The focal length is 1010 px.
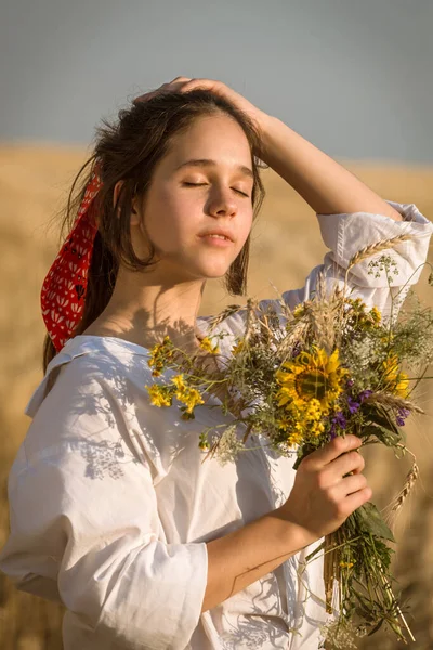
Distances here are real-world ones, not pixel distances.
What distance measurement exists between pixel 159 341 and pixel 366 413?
747 mm

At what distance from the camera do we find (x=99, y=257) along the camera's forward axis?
354cm

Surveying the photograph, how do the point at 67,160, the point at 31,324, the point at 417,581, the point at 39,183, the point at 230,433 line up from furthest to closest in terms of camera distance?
the point at 67,160, the point at 39,183, the point at 31,324, the point at 417,581, the point at 230,433

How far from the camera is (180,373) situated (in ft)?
9.27

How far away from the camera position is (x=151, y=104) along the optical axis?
333 cm

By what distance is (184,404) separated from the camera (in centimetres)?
289

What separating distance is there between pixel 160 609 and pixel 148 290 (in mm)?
1027

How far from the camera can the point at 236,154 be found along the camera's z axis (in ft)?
10.2

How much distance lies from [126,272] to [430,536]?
10.5 feet

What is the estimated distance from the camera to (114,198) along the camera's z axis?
3.28 meters

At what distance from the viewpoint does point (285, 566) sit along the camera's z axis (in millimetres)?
2906

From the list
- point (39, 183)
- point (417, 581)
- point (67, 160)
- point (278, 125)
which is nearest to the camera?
point (278, 125)

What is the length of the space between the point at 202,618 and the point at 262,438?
550 millimetres

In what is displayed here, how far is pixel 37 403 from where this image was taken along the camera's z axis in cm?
305

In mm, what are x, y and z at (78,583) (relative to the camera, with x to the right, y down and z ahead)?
(-348, 652, 2549)

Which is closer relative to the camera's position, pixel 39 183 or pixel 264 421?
pixel 264 421

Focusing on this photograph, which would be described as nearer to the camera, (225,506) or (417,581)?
(225,506)

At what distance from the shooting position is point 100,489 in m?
2.60

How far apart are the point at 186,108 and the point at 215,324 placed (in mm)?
839

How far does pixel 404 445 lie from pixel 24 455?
3.40 feet

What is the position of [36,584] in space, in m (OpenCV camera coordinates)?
(-0.51, 0.73, 2.86)

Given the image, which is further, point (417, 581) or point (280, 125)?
point (417, 581)

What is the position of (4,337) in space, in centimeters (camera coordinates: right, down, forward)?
(-207, 12, 990)
